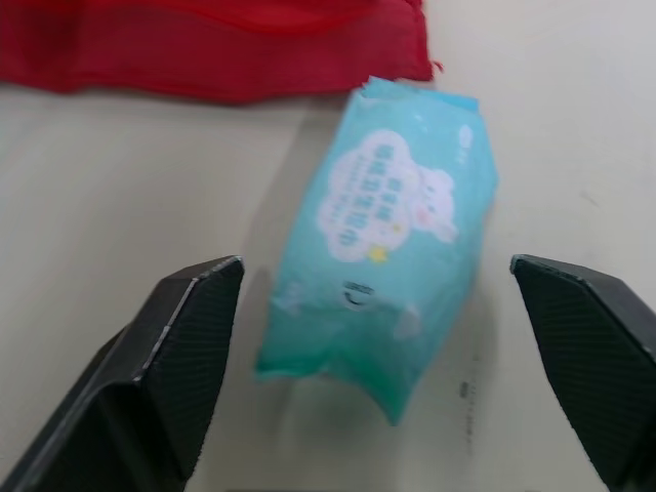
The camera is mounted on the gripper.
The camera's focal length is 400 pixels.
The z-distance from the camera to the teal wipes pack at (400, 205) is 10.0 centimetres.
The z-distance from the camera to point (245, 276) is 11.2 centimetres.
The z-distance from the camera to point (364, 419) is 9.4 centimetres.
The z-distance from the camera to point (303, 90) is 15.0 centimetres.
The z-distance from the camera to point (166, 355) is 6.1 centimetres.
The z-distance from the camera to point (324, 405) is 9.5 centimetres.
